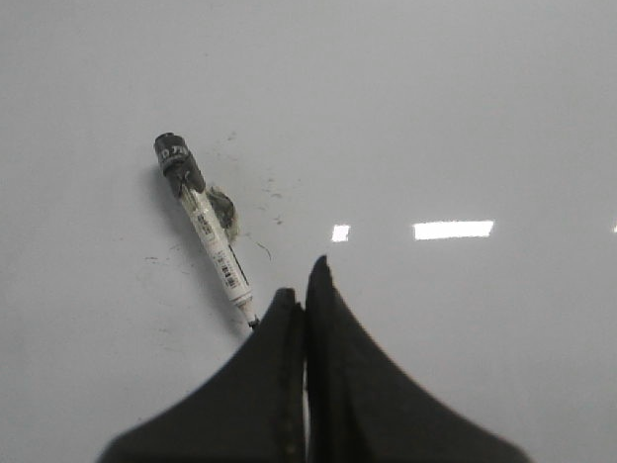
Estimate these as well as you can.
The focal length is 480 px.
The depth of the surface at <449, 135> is 13.6 inches.
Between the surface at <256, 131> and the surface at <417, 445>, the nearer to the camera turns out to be the surface at <417, 445>.
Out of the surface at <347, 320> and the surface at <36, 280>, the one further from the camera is the surface at <36, 280>.
